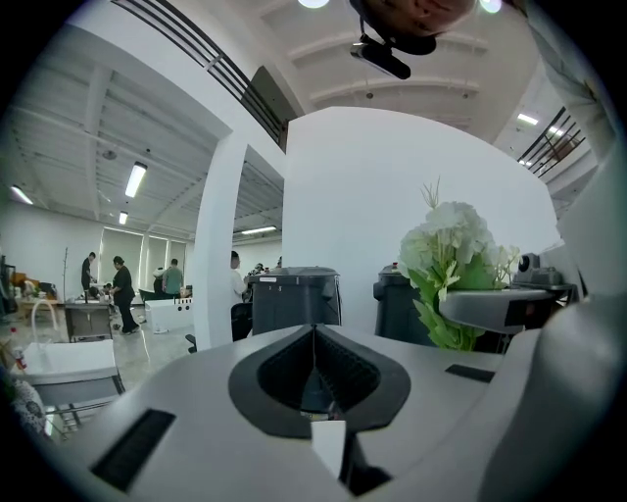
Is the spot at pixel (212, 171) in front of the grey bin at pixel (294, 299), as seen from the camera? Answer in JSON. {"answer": false}
